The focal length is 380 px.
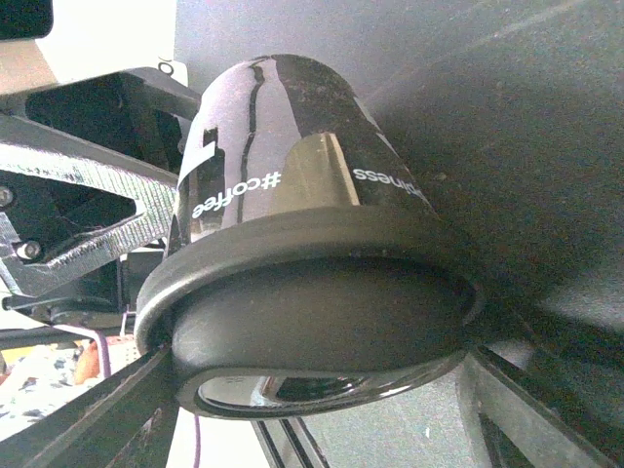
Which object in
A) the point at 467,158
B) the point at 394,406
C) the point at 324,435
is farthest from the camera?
the point at 324,435

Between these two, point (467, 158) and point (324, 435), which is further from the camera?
point (324, 435)

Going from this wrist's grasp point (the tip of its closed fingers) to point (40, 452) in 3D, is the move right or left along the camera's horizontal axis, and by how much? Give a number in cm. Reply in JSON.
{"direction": "left", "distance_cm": 4.1}

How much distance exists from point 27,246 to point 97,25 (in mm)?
561

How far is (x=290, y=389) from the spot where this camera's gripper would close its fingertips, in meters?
0.014

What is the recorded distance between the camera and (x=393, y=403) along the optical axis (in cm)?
13.9

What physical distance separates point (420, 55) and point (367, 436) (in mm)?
144

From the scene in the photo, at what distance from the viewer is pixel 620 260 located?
0.078 meters

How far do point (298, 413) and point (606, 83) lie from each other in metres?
0.114

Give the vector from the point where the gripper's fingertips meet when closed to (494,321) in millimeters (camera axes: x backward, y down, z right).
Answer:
(-8, -10, 48)

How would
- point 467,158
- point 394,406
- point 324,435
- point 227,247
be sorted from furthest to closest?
point 324,435
point 394,406
point 467,158
point 227,247

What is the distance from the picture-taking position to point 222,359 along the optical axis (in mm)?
68

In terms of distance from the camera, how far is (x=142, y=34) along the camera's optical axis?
23.00 inches

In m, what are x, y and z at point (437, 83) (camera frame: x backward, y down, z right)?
(-0.120, -0.048, 0.041)

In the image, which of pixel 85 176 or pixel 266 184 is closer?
pixel 266 184

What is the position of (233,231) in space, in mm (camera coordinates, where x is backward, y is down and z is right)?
(-69, -1, -13)

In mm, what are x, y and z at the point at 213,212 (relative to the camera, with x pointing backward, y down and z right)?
(-80, -5, -20)

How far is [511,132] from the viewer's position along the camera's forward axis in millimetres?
98

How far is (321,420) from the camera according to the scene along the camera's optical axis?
7.31 inches

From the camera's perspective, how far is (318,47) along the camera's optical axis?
184mm

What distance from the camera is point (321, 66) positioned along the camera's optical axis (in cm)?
12.3

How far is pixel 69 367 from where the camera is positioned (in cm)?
130.0

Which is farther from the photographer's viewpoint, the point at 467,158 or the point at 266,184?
the point at 467,158

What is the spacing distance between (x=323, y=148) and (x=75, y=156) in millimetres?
81

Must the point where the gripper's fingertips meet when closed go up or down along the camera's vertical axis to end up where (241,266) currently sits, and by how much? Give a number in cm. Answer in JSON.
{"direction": "up", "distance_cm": 2.8}

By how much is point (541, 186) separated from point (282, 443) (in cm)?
20.1
